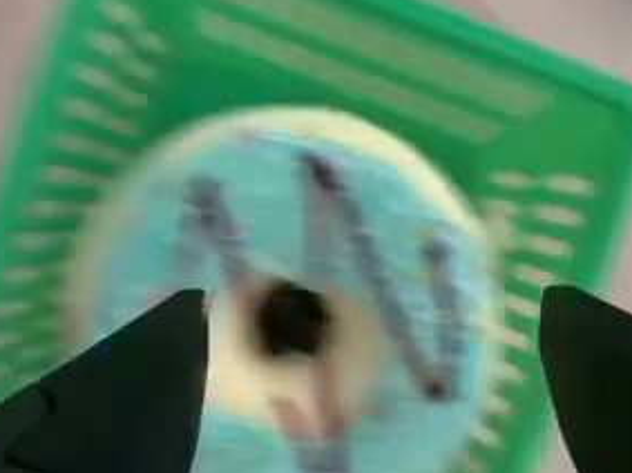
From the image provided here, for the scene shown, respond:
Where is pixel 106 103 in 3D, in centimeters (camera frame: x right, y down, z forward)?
(-3.9, -2.5, 13.4)

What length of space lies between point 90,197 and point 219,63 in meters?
0.035

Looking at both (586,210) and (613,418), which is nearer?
(613,418)

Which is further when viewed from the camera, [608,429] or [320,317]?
[320,317]

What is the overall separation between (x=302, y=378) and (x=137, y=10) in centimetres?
7.3

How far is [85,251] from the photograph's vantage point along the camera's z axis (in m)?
0.132

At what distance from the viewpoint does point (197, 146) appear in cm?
13.4

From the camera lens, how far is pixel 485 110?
5.47 inches

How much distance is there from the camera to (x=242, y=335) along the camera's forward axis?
13.2 cm

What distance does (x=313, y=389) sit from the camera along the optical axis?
13.2cm

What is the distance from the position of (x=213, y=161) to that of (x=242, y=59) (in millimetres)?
22

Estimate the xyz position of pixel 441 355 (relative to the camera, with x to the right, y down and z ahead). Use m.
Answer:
(0.023, 0.021, 0.132)

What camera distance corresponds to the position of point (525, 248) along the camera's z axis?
0.466 feet

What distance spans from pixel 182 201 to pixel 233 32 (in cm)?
3.4

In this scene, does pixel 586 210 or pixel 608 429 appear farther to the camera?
pixel 586 210

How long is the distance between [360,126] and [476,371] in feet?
0.163

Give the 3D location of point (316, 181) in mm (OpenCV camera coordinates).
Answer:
(0, -10, 134)

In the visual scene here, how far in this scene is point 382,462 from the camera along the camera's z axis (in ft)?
0.431

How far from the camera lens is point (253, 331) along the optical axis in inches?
5.21

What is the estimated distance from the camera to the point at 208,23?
5.36 inches

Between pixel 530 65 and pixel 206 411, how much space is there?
0.285 ft
